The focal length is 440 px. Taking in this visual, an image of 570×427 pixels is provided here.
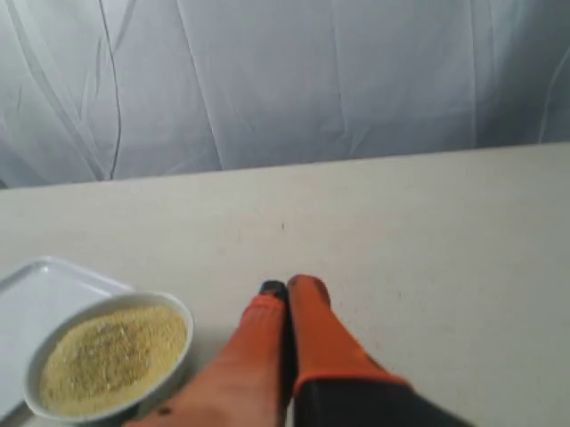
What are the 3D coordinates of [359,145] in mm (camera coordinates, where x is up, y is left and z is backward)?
(92, -137, -799)

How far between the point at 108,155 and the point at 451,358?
0.725 metres

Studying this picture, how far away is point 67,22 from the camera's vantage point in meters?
0.734

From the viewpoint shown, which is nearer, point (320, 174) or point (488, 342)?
point (488, 342)

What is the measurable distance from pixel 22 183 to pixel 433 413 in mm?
1015

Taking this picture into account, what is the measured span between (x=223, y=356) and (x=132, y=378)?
0.295 meters

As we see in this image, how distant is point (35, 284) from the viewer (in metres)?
0.511

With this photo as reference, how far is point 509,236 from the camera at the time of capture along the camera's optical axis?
0.477 meters

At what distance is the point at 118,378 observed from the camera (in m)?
0.333

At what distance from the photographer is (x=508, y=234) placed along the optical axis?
480 mm

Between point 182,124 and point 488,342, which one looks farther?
point 182,124

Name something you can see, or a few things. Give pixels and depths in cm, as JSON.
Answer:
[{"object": "bowl", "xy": [182, 313], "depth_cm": 36.5}]

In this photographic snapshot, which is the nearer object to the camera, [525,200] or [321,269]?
[321,269]

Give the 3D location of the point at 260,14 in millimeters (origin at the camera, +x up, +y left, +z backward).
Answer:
(287, 37, -698)

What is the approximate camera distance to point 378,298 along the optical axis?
420 millimetres

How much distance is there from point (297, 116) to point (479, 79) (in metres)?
0.304

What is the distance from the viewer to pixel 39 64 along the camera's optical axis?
2.543 ft

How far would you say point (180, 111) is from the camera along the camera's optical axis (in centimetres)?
79.8
